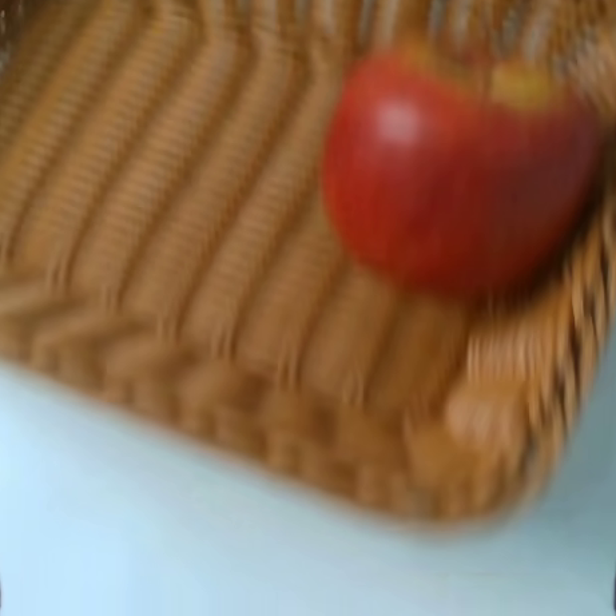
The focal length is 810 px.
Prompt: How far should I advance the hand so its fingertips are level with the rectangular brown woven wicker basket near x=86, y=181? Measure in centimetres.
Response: 22.9 cm

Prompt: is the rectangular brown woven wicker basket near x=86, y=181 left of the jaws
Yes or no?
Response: yes

